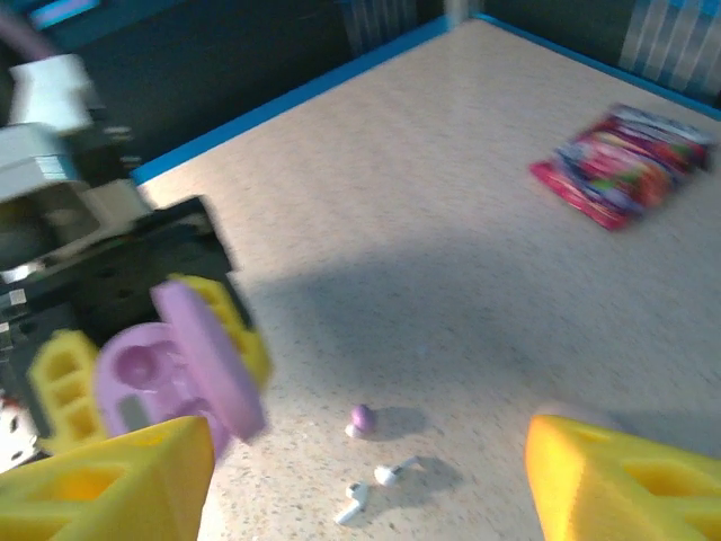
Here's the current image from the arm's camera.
[request] How far does the camera sit from the spot at [685, 138]?
[reply] 412 millimetres
[request] dist the spot at [247, 494] to the spot at [228, 153]?
[reply] 468 millimetres
[request] Work out how far the spot at [228, 153] is from the camera's viewpoint.
[reply] 638 millimetres
